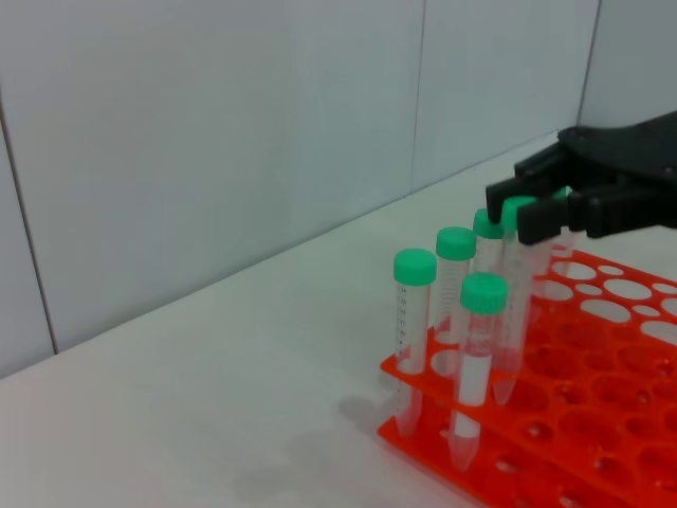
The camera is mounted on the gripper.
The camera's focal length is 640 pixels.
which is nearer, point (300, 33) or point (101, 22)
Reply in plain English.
Point (101, 22) is closest.
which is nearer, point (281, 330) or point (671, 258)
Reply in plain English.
Point (281, 330) is closest.
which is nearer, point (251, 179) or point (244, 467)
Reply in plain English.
Point (244, 467) is closest.
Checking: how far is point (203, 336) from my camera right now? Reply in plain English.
About 452 millimeters.
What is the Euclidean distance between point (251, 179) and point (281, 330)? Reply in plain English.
The distance is about 129 millimeters.
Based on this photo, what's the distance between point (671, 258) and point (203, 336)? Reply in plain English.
They're about 403 millimeters apart.
